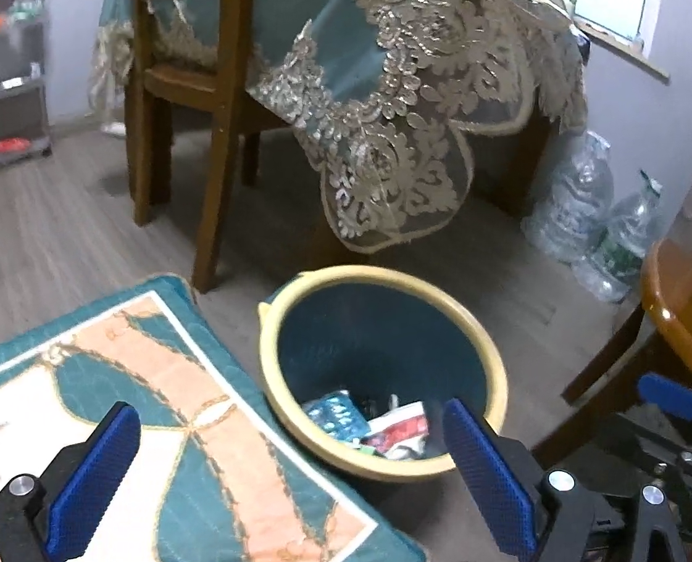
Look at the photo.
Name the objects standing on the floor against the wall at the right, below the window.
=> They are large clear plastic bottles.
How far into the scene is the wooden chair seen at (180, 76), counting from the camera?
=> ~57.2cm.
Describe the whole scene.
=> A round bin with a yellow rim and some litter inside stands on a grey wood-look floor, next to a teal, peach and white padded surface. Behind it are a wooden chair and a table draped in a teal cloth with ornate lace edging, and large clear plastic bottles stand by the wall. Black gripper parts with blue pads show along the lower edge.
Which is farther away in this picture, the point at (441, 83) or the point at (136, 548)?
=> The point at (441, 83).
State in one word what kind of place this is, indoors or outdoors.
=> Indoors
how far away is the point at (399, 560) from the camera in this shot
=> ~23.6cm.
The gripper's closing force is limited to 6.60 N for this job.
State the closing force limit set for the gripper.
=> The gripper's closing force limit is 6.60 N.
